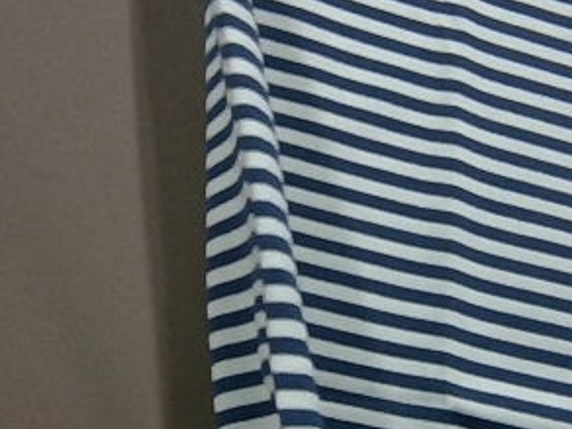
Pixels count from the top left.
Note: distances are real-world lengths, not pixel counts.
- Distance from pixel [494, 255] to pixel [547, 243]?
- About 0.6 inches, straight-line.
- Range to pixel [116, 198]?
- It's 7.6 inches away.
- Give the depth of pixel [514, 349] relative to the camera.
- Depth: 8.1 inches.
